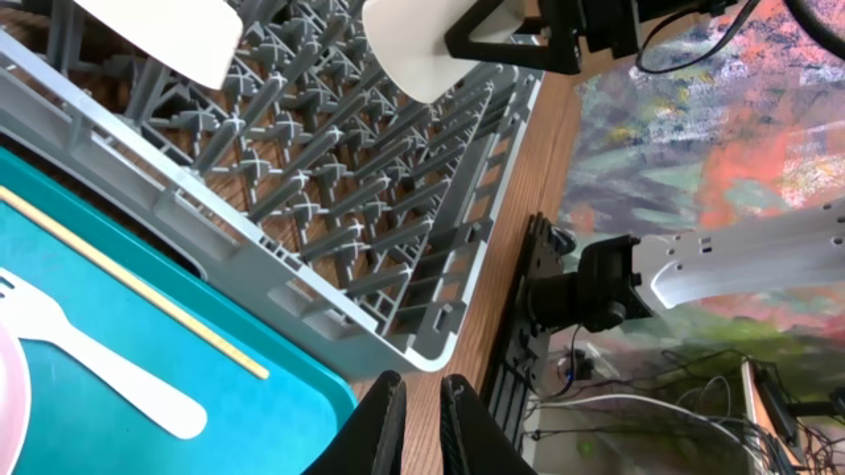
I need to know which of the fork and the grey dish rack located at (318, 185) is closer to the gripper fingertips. The fork
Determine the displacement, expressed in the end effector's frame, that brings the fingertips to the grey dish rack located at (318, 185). Left by 97 mm / down by 59 mm / forward by 309 mm
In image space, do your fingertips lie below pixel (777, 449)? No
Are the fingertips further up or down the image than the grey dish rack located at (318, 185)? Down
